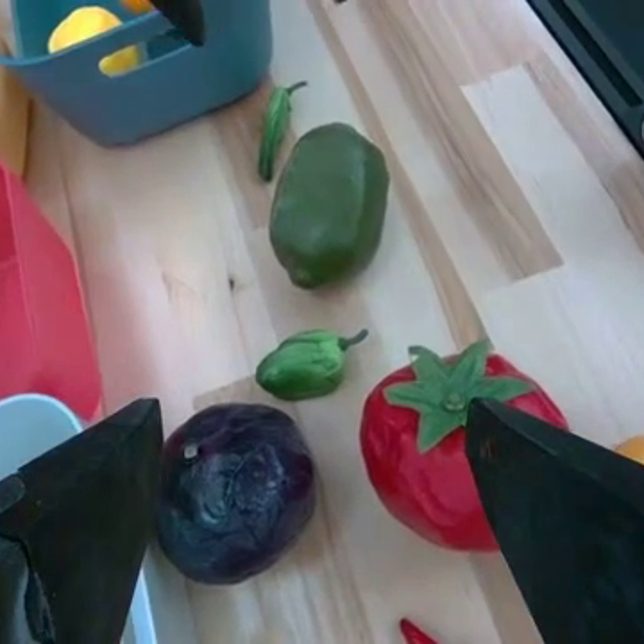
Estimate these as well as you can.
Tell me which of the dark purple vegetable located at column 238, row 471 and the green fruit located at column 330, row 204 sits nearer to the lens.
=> dark purple vegetable
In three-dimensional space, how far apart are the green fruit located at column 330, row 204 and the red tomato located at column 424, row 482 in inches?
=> 4.7
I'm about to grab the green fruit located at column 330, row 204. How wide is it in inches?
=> 1.8
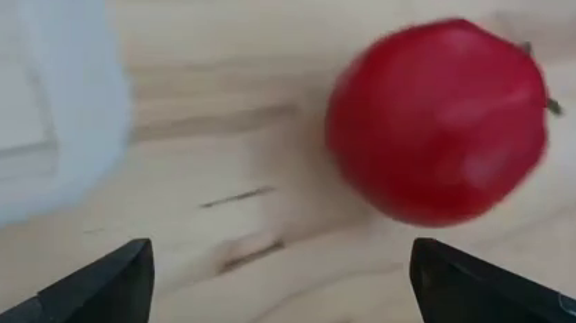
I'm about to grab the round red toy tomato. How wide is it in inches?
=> 2.4
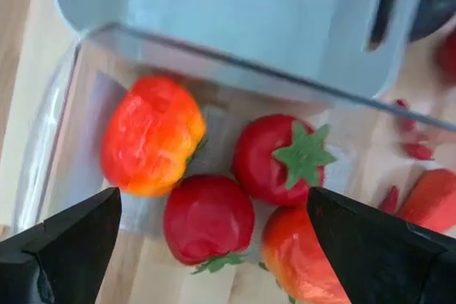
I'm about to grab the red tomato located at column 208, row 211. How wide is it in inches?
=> 2.4
